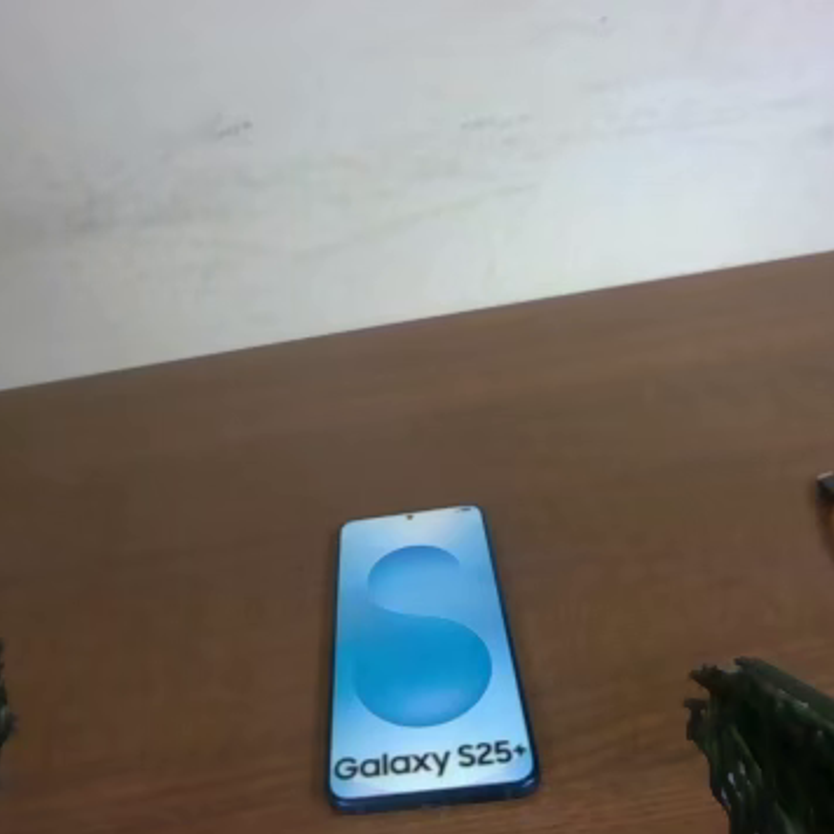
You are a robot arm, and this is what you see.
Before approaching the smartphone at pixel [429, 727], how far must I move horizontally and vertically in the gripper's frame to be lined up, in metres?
0.024 m to the right; 0.153 m down.

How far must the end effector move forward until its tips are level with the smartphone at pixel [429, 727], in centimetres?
13.3 cm.

